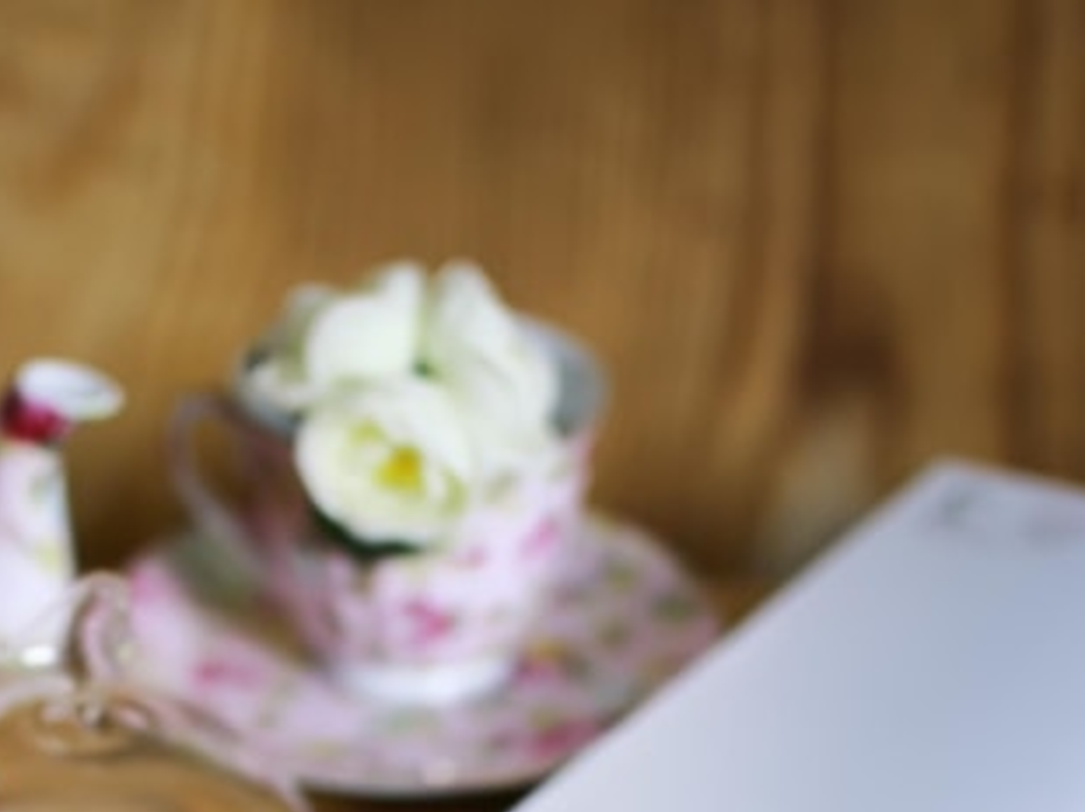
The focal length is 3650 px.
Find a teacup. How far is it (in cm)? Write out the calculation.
Location: (393, 589)
Opposite edges: (194, 523), (558, 565)
Size in the image = √((558 - 194)² + (565 - 523)²) = 366 px
True size ≈ 9.2 cm
Distance = focal length × true size / size in the image = 3650 × 9.2 / 366 = 91.7 cm
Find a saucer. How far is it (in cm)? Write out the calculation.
Location: (407, 740)
Opposite edges: (134, 677), (708, 642)
Size in the image = √((708 - 134)² + (677 - 642)²) = 575 px
True size ≈ 14.9 cm
Distance = focal length × true size / size in the image = 3650 × 14.9 / 575 = 94.6 cm
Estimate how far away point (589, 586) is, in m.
0.98
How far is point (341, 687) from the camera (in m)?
0.94
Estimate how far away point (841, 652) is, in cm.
89.5
